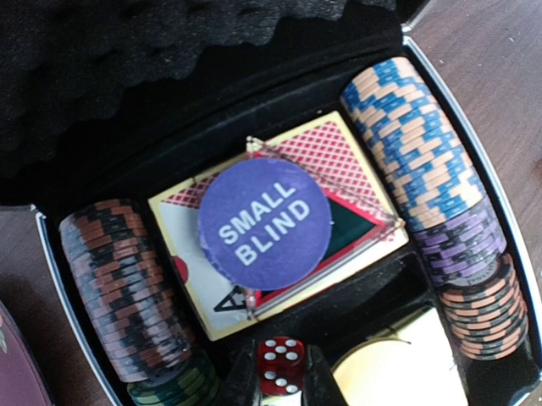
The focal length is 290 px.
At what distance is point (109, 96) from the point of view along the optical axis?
0.087 meters

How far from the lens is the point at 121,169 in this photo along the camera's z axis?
9.9cm

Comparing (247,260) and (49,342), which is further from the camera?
(49,342)

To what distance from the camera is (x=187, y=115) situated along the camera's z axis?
0.331ft

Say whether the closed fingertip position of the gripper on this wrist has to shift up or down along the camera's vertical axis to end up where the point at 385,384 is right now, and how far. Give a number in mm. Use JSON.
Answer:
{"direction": "down", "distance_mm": 19}

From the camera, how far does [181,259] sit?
0.108m

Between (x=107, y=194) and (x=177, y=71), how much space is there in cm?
5.6

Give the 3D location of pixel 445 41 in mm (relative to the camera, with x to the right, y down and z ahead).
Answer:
(119, -121, 155)

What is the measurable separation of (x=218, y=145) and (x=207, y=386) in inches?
3.77

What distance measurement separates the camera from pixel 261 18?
8.9cm

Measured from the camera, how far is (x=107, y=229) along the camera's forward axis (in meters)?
0.094

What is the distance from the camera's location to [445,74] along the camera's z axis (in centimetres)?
15.1

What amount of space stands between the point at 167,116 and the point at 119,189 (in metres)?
0.035

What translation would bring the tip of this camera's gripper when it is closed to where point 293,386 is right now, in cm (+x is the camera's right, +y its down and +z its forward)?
(0.4, 0.2, -1.6)

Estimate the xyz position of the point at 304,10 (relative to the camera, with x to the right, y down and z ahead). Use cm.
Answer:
(1.0, -7.9, 9.3)

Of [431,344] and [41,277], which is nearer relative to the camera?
[431,344]

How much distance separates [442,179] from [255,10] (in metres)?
0.093

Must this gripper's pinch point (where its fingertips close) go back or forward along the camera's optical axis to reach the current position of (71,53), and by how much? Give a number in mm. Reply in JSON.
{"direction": "back", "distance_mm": 36}

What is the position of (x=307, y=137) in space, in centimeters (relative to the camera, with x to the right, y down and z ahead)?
(1.2, -3.1, 11.5)

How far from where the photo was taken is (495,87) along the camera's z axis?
0.151m

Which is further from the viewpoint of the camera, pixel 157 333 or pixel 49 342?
pixel 49 342

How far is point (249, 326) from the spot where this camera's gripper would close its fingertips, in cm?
2.3

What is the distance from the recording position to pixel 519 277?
0.341ft

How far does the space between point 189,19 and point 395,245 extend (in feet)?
0.371

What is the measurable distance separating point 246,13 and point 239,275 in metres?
0.092
